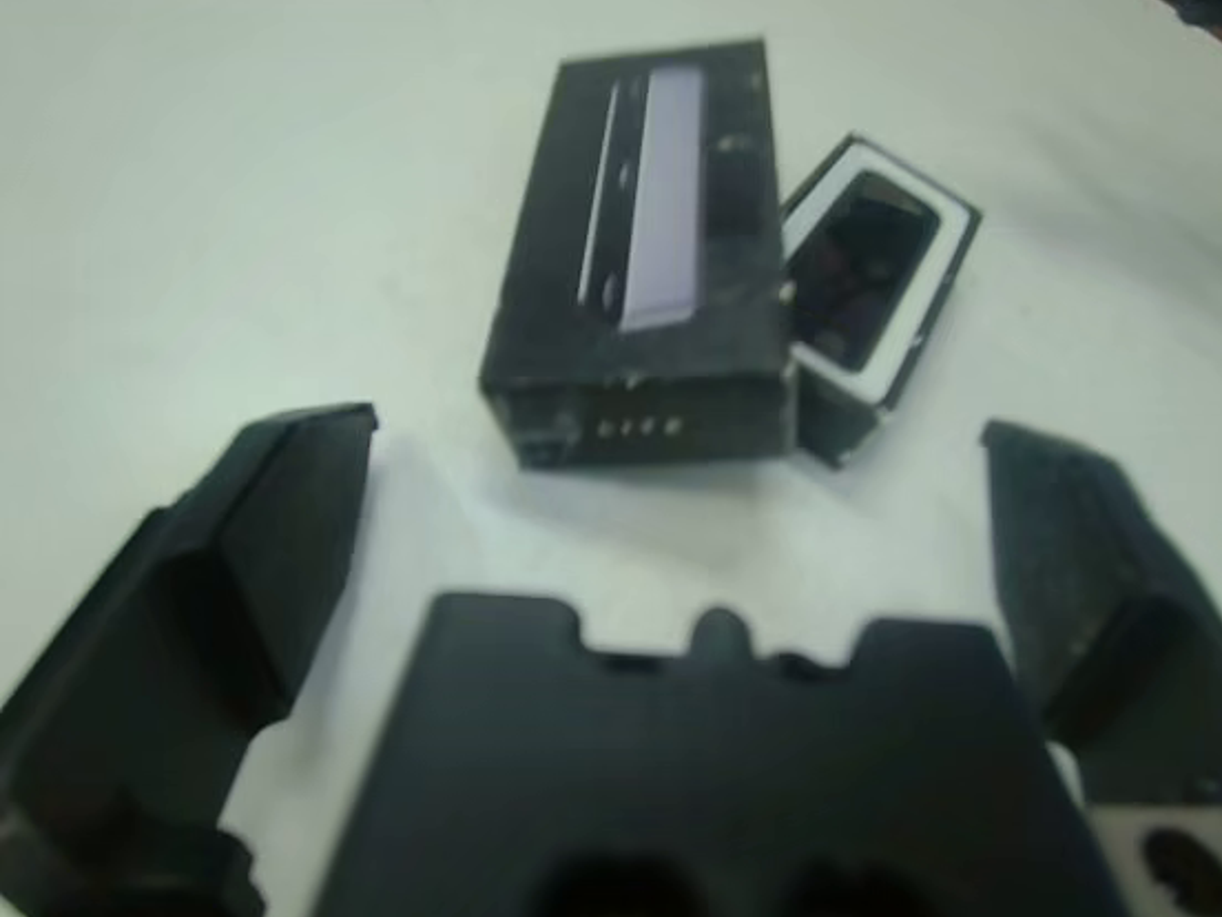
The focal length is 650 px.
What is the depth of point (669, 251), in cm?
12.5
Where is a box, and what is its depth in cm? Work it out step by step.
Position in the image: (643, 328)
Edge pixels: (507, 271), (780, 247)
Span in pixels = √((780 − 507)² + (271 − 247)²) = 274 px
Real span ≈ 5.2 cm
Distance from the camera = focal length × real span ÷ span in pixels = 650 × 5.2 ÷ 274 = 12.3 cm
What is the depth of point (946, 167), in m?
0.260
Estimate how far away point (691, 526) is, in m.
0.139
